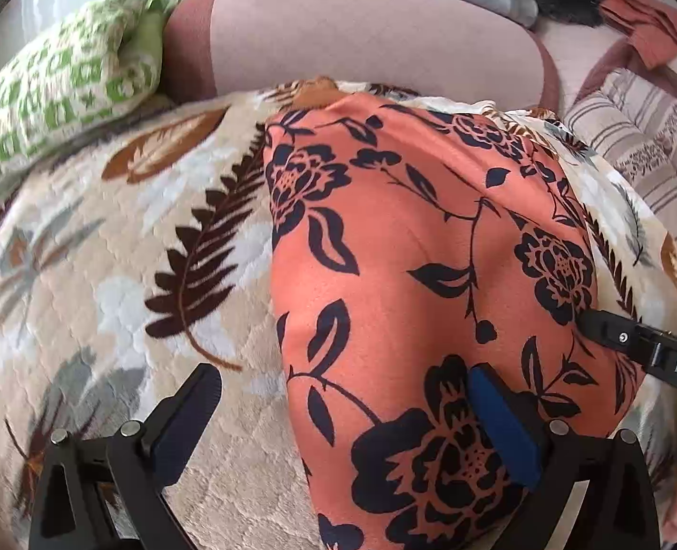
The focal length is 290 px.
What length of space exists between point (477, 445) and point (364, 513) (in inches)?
1.90

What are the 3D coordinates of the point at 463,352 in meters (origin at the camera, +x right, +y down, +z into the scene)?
(0.048, 0.029, 0.102)

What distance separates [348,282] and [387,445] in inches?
2.21

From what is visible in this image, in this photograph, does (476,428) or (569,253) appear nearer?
(476,428)

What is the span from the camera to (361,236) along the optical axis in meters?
0.111

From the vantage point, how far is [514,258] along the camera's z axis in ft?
0.423

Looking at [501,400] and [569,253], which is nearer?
[501,400]

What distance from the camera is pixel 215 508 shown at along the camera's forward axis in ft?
0.303

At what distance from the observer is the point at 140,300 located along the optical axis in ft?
0.491

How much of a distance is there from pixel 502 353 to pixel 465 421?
3.5cm

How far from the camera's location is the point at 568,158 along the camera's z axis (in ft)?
1.038

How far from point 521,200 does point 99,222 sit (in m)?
0.324

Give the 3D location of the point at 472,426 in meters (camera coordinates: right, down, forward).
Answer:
(0.049, 0.055, 0.088)

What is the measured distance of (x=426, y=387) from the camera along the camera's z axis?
8.6 cm

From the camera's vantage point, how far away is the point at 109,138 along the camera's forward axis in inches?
9.94

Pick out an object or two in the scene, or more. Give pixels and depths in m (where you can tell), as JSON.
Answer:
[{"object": "green-and-white pillow", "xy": [58, 93]}, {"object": "pink sofa armrest", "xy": [353, 36], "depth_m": 0.336}, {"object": "striped cushion", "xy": [652, 145]}, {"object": "leaf-patterned blanket", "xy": [105, 264], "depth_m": 0.161}]

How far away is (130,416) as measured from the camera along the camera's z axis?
11.0 centimetres

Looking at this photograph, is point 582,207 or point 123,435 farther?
point 582,207
